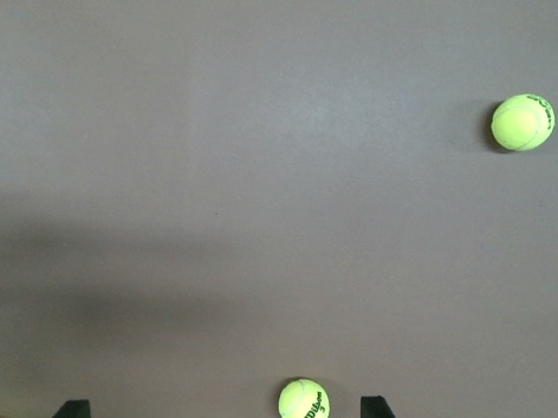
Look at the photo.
Q1. From this vantage point, how far off is the spot at x=144, y=178? Round it.
A1. 60 cm

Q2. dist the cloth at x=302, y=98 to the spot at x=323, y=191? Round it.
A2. I can't see the cloth here.

Q3. the depth at the ball at x=304, y=407? Round it.
A3. 58 cm

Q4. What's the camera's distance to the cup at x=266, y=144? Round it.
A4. I can't see the cup here.

Q5. The spot at x=309, y=23 is how far from the camera? Round it.
A5. 59 cm

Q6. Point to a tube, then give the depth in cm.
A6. I'd need a view that shows the tube, and this one doesn't.

